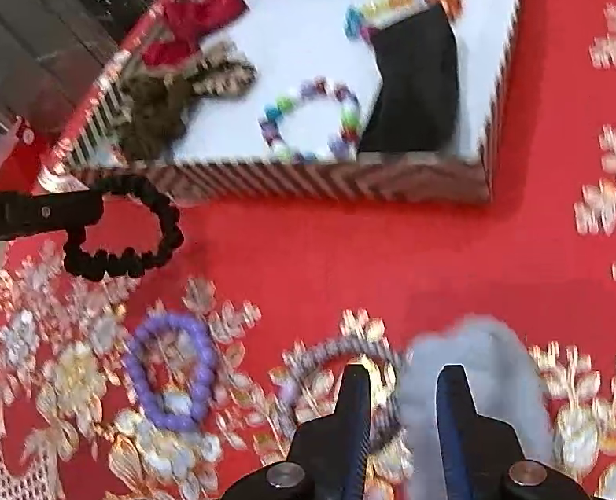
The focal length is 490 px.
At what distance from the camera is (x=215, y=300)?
26.5cm

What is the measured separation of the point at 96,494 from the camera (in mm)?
249

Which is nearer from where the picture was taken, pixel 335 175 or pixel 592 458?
pixel 592 458

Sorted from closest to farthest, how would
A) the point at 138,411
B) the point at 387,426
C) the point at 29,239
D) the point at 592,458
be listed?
the point at 592,458
the point at 387,426
the point at 138,411
the point at 29,239

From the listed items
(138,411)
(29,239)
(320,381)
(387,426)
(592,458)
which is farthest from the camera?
(29,239)

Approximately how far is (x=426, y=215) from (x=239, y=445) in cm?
14.3

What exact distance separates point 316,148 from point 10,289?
323 mm

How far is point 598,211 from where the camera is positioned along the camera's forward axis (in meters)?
0.187

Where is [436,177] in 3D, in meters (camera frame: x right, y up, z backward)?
(0.055, 0.032, -0.203)

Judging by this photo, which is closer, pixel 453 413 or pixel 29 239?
pixel 453 413

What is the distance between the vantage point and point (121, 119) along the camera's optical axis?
36.8 centimetres

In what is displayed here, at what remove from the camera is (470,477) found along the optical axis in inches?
2.94

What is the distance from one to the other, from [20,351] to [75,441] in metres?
0.123

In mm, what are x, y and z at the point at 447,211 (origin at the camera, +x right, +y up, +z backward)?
(66, 18, -223)

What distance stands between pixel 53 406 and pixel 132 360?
0.097 m

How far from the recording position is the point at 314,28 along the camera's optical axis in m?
0.341

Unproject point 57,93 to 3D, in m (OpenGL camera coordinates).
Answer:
(-1.084, 0.647, -1.792)

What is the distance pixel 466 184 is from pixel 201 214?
170mm

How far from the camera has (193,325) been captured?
25.9 cm

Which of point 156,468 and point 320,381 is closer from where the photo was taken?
point 320,381

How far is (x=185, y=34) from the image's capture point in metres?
0.401

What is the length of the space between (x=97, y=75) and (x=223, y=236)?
1.511 m

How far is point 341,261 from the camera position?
0.783 ft
